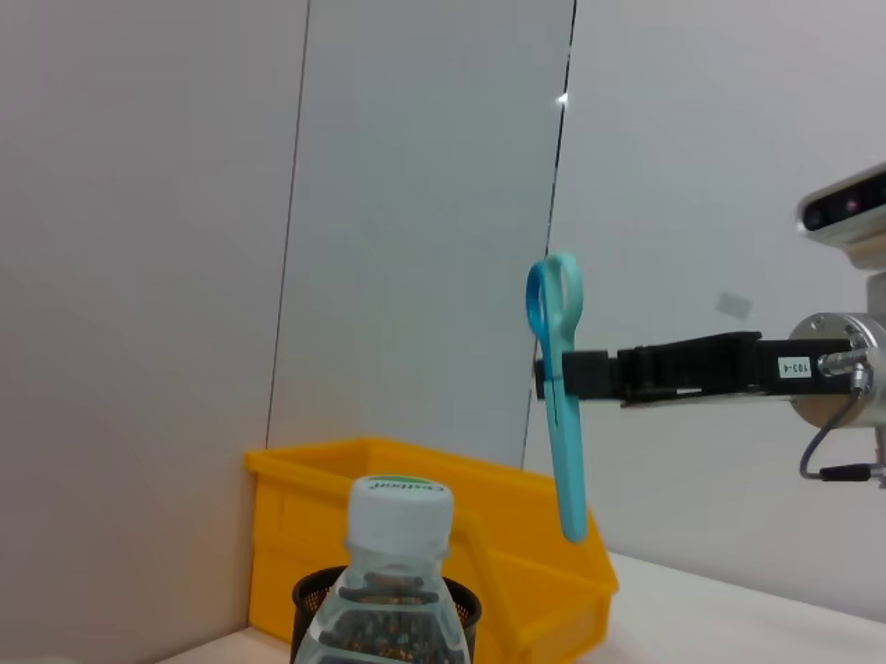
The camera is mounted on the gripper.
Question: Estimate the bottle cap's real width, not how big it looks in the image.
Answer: approximately 1.2 in

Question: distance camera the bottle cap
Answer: approximately 9.4 in

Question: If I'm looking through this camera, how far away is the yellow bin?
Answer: approximately 22.5 in

